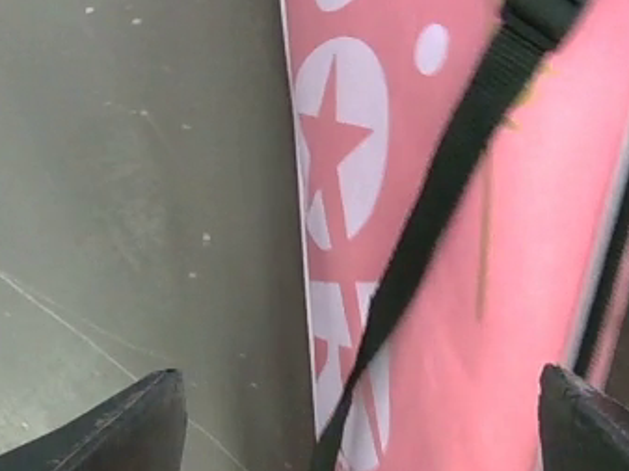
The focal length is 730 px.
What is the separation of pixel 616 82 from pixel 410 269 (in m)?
0.089

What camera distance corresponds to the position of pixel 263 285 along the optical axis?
0.374 meters

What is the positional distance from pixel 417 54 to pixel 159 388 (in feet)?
0.554

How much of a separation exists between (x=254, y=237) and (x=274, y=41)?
0.333ft

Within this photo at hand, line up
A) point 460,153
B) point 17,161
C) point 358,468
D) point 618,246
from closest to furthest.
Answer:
1. point 618,246
2. point 460,153
3. point 358,468
4. point 17,161

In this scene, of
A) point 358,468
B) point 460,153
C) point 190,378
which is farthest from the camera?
point 190,378

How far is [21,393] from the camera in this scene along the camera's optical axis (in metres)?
0.317

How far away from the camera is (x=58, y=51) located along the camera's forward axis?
0.335 meters

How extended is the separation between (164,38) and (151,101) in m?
0.032

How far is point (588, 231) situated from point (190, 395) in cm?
21.5

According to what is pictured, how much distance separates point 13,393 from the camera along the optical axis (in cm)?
31.6

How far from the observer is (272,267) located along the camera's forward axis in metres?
0.377

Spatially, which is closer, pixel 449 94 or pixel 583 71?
pixel 583 71

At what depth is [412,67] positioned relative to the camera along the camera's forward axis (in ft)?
0.858

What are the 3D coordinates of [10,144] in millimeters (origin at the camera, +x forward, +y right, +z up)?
(323, -130, 39)

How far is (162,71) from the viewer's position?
1.169 ft

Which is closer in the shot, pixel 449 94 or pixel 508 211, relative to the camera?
pixel 508 211

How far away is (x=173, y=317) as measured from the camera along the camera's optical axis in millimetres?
351

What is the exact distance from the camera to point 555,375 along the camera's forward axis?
0.442 ft

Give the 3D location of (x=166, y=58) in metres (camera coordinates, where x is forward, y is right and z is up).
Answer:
(0.357, -0.070, 0.083)

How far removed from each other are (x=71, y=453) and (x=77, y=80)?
0.880ft

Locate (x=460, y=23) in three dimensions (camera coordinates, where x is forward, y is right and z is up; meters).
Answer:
(0.244, 0.049, 0.070)

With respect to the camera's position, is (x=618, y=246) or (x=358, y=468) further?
(x=358, y=468)
